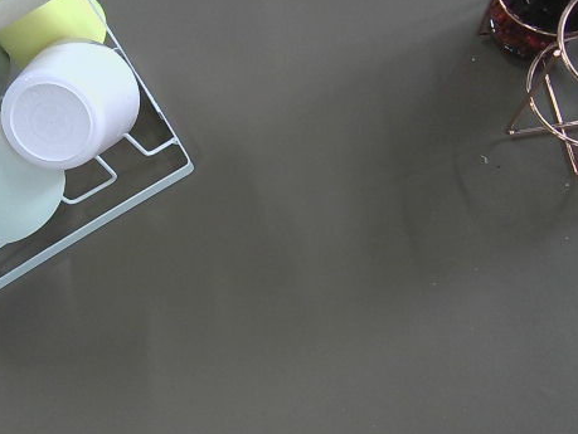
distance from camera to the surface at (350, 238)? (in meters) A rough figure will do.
About 0.45 m.

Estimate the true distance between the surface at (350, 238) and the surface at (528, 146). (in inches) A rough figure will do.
About 6 in.

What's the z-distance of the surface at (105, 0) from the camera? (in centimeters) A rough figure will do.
About 52 cm.

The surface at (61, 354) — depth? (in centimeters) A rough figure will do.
About 43 cm.

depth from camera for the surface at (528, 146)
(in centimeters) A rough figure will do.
About 46 cm.

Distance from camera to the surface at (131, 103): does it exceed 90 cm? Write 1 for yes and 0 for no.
0

